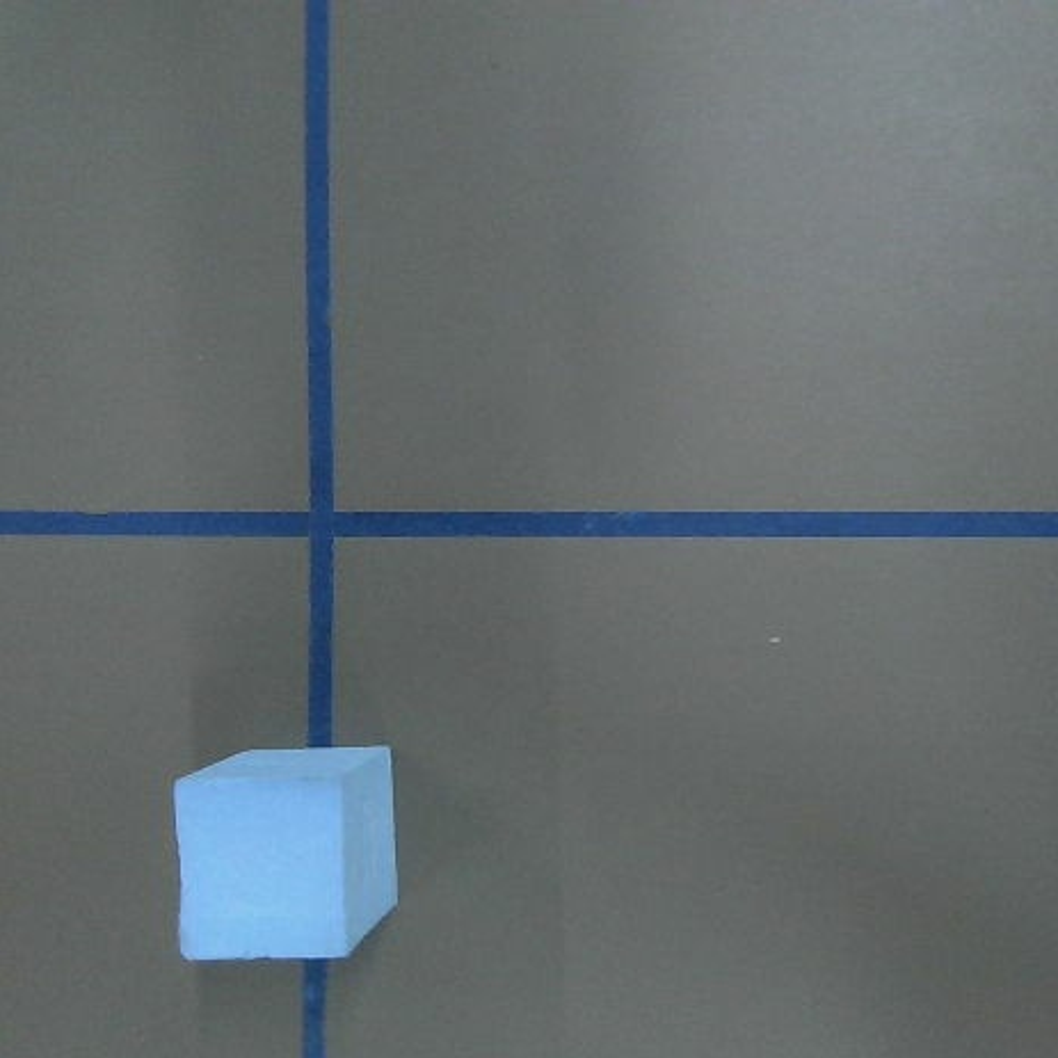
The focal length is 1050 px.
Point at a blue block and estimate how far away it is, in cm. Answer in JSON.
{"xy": [286, 832], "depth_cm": 35.6}
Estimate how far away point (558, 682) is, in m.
0.412
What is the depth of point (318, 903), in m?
0.354
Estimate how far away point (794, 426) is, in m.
0.408
